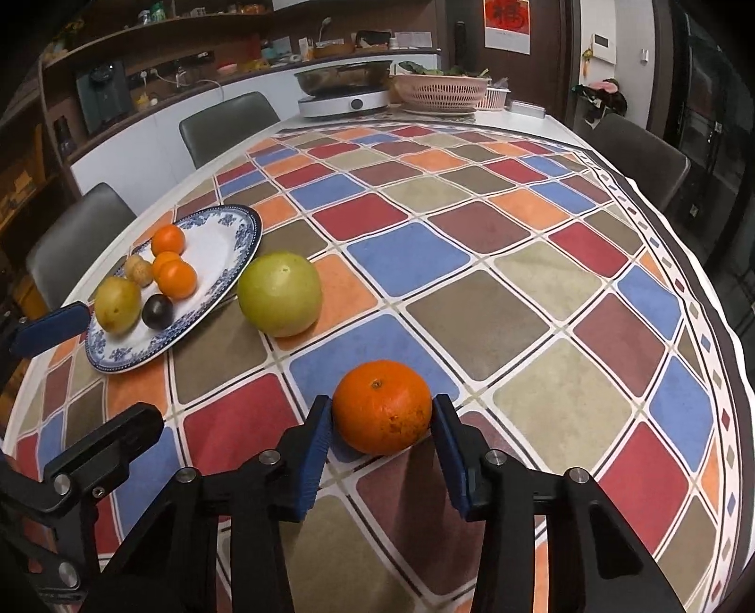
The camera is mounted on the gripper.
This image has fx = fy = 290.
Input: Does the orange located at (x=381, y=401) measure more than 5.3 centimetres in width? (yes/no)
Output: no
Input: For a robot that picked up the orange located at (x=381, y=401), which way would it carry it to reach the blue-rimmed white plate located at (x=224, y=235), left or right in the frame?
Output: left
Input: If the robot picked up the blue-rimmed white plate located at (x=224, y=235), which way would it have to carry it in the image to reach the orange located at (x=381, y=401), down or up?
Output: down
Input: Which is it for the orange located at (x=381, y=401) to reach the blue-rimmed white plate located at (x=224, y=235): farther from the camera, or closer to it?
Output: farther
